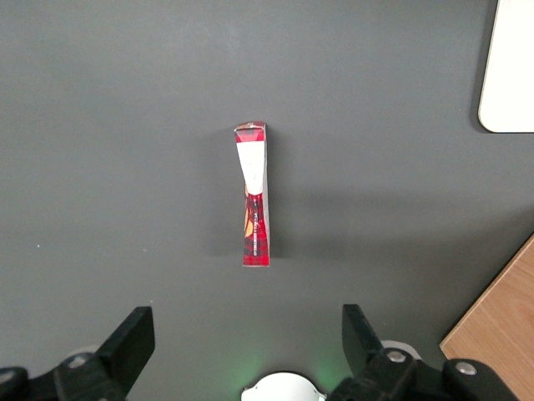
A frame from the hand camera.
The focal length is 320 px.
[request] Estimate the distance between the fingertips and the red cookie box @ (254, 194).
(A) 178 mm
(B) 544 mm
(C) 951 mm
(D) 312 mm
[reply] D
